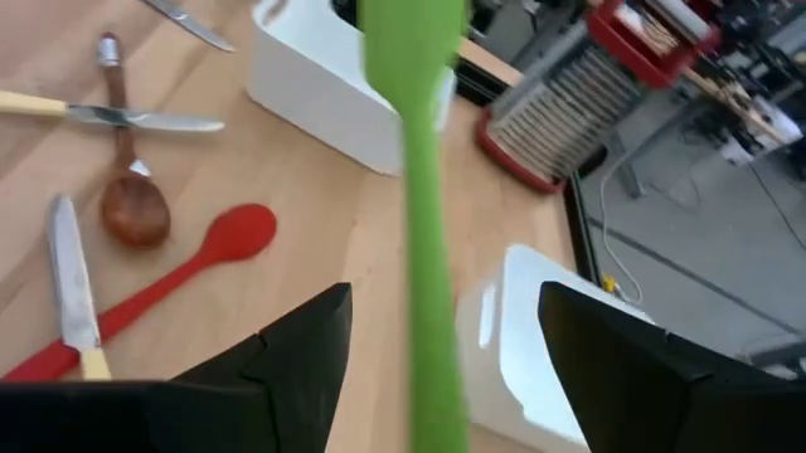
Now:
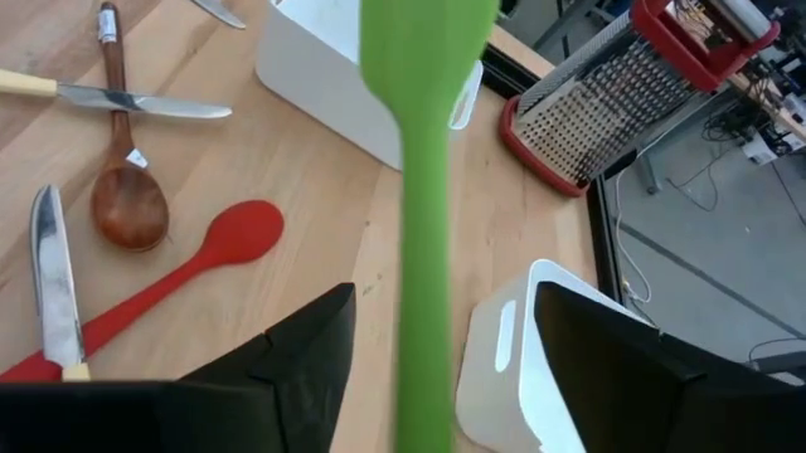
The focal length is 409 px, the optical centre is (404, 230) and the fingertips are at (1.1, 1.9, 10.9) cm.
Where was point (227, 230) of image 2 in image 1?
[224, 231]
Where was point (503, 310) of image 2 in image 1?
[484, 293]
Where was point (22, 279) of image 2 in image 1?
[41, 278]
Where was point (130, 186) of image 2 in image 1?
[134, 194]
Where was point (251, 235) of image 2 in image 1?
[246, 235]
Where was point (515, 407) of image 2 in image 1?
[497, 373]
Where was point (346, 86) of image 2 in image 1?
[334, 96]
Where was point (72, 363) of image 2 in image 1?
[89, 348]
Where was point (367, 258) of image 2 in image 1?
[356, 255]
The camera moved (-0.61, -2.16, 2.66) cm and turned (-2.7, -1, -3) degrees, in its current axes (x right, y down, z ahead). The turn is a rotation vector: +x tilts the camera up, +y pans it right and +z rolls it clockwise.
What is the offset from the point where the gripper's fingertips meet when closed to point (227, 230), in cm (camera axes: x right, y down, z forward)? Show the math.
In image 1: (224, 231)
Lens distortion: small
With the camera's turn undone = (224, 231) rotated by (2.7, 1, 3) degrees = (233, 203)
Parallax in y = 203 - 230 = -27 px
Pixels from centre = 203 - 230 = -27 px
Depth = (focal length × move down - pixels from centre × move ahead) / parallax = (409 × (-2.16) - (-27) × 2.66) / (-27) = (-883.44 - (-71.82)) / (-27) = -811.62 / (-27) = 30.1 cm
Right of the camera = (x - centre x) × depth / focal length = (227 - 404) × 30.1 / 409 = -13.0 cm
Down from the camera = (y - centre y) × depth / focal length = (230 - 230) × 30.1 / 409 = 0.0 cm
From the fingertips = (right, down, depth) - fingertips = (-13.0, 0.0, 30.1) - (1.1, 1.9, 10.9) = (-14.1, -1.9, 19.2) cm
Would closing now pinch that exact spot? no
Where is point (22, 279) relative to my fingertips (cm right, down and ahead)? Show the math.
In image 1: (41, 278)
Lens distortion: small
With the camera's turn undone = (41, 278) rotated by (2.7, 1, 3) degrees = (53, 239)
Parallax in y = 239 - 279 = -40 px
Pixels from centre = 239 - 230 = 9 px
Depth = (focal length × move down - pixels from centre × move ahead) / parallax = (409 × (-2.16) - 9 × 2.66) / (-40) = (-883.44 - 23.94) / (-40) = -907.38 / (-40) = 22.7 cm
Right of the camera ≈ -21.4 cm
Down from the camera ≈ 2.8 cm
From the fingertips = (right, down, depth) - fingertips = (-21.4, 2.8, 22.7) - (1.1, 1.9, 10.9) = (-22.5, 0.9, 11.8) cm
Would closing now pinch that exact spot? no
